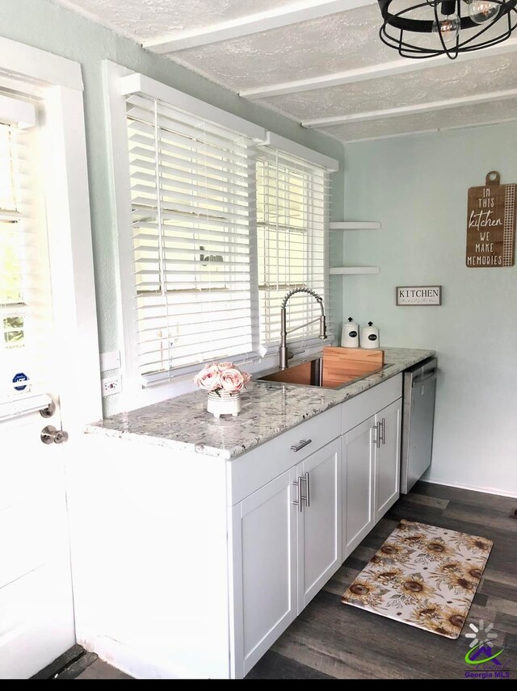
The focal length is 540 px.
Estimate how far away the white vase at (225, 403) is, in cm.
203.1
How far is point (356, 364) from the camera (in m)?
3.314
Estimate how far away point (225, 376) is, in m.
2.035
